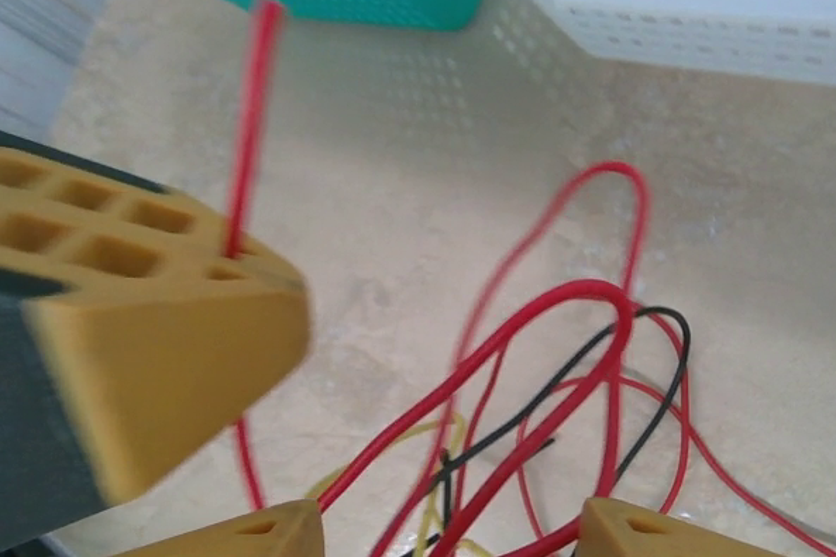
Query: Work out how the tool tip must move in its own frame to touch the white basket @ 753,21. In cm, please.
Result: 9.3 centimeters to the right, then 8.0 centimeters up, then 12.8 centimeters forward
